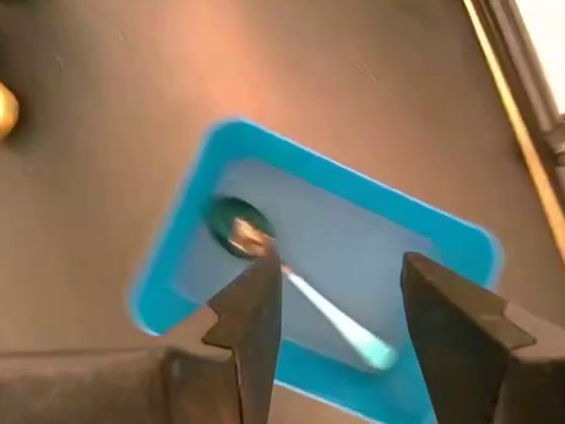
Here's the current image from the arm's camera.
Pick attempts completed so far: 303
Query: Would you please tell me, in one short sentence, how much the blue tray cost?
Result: I'm sorry, but I can't tell the tray's price from the photo.
Query: What's the z-distance of the blue-handled spoon at column 316, row 308 from the camera?
Result: 292 mm
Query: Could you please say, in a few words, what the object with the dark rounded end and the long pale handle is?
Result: A spoon
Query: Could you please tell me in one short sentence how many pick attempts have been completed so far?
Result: So far, 303 pick attempts have been completed.
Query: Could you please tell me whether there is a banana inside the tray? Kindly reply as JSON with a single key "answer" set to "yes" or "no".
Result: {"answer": "no"}
